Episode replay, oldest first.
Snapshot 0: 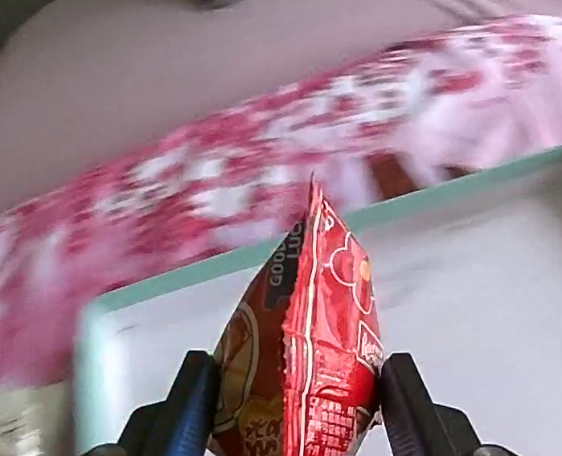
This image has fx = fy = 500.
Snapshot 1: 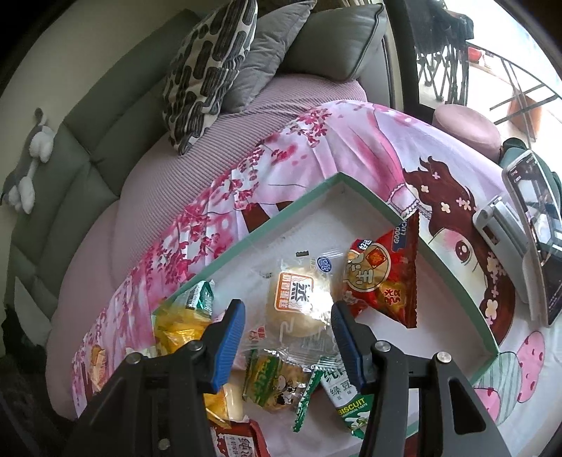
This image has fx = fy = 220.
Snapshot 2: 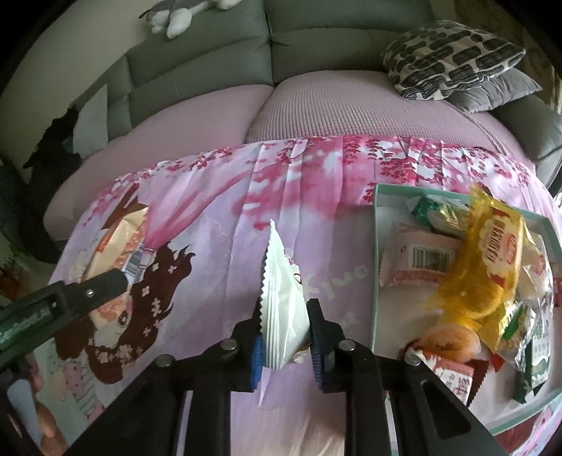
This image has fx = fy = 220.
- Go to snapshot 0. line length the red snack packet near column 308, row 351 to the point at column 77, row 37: 59.2 centimetres
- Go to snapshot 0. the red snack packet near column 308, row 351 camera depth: 9.6 centimetres
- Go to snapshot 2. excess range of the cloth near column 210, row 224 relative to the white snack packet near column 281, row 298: 14.1 centimetres
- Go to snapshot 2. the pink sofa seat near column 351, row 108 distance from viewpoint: 35.0 centimetres
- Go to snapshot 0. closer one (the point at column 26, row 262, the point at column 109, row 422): The point at column 109, row 422
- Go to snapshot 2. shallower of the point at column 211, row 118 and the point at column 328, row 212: The point at column 328, row 212
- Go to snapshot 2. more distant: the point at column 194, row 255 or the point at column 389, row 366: The point at column 194, row 255
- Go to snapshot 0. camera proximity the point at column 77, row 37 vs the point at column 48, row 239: The point at column 48, row 239
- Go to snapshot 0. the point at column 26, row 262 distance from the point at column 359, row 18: 35.9 centimetres
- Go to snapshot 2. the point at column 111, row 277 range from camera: 11.0 centimetres
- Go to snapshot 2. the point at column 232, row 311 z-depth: 17.9 centimetres
